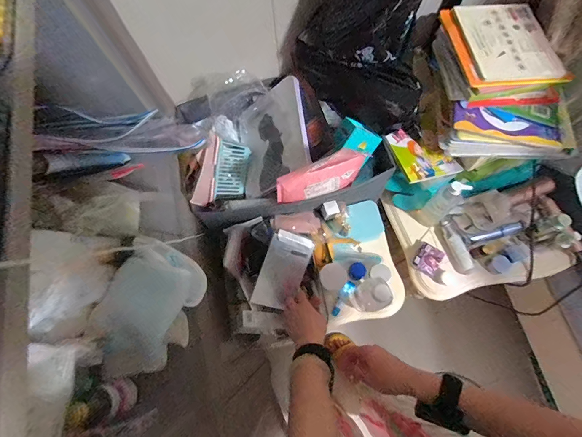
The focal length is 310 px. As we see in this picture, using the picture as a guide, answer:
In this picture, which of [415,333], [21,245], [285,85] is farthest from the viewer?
[415,333]

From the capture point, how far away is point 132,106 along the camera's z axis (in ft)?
1.936

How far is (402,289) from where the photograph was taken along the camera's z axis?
75.8 cm

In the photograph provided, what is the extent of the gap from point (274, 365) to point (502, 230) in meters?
0.630

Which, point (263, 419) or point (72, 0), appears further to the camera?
point (263, 419)

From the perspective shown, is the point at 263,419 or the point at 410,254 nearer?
the point at 263,419

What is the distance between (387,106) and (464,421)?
54.9cm

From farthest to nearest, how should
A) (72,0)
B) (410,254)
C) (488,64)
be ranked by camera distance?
(410,254)
(488,64)
(72,0)

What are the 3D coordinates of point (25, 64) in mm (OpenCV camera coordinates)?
(-277, -160, 321)

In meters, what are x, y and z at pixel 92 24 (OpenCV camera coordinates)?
(-0.304, -0.297, 0.471)

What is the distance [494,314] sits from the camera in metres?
1.056

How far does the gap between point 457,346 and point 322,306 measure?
0.755m

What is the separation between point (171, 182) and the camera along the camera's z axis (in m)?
0.631

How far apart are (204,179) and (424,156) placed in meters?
0.487

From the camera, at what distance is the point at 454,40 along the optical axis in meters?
0.607

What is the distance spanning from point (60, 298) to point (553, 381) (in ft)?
4.258

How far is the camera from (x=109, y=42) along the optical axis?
51.0 cm

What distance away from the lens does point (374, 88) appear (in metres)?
0.618

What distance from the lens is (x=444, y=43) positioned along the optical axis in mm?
627

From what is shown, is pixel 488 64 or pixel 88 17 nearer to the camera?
pixel 88 17

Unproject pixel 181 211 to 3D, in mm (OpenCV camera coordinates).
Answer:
(-227, -16, 641)

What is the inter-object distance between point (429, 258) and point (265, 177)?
444 mm

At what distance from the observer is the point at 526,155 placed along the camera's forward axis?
24.86 inches
